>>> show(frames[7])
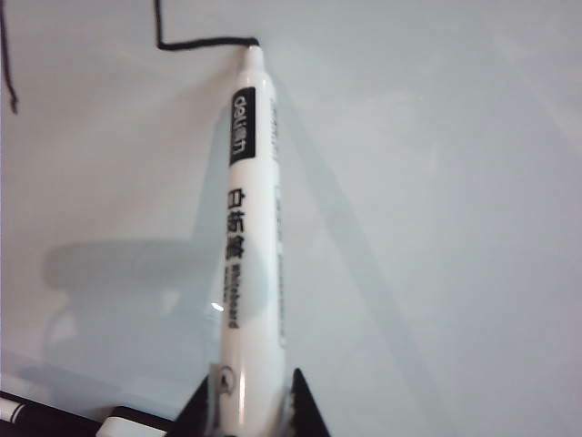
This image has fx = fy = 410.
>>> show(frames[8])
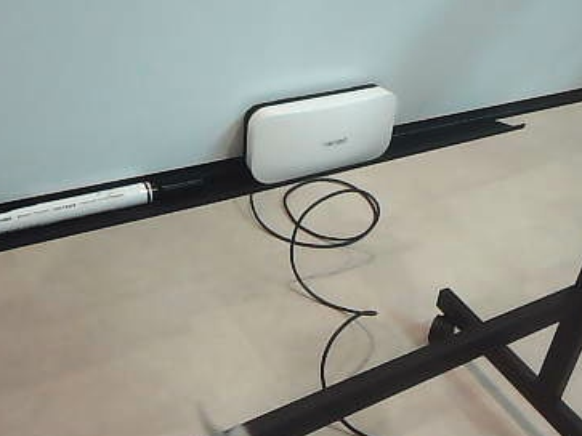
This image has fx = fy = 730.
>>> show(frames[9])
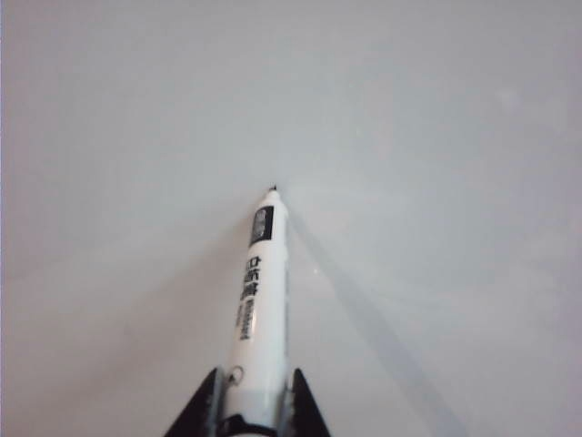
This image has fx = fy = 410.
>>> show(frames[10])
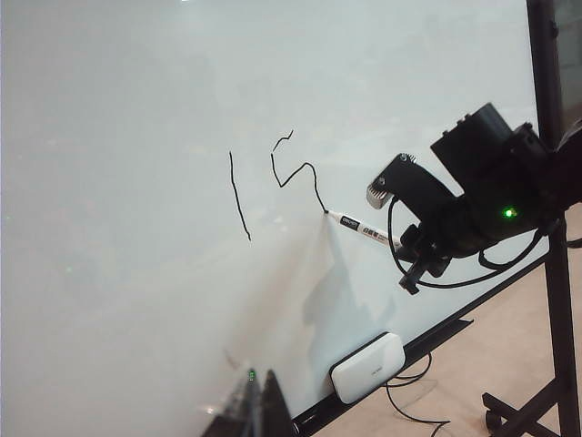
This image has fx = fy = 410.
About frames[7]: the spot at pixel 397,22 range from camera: 14.0 cm
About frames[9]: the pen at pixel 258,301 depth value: 11.6 cm
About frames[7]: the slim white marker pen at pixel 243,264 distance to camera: 10.0 cm
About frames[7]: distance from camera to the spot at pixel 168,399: 31.0 cm
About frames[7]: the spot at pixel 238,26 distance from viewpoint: 14.8 cm
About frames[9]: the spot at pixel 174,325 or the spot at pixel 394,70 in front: the spot at pixel 394,70
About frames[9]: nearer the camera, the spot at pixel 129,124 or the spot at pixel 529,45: the spot at pixel 529,45
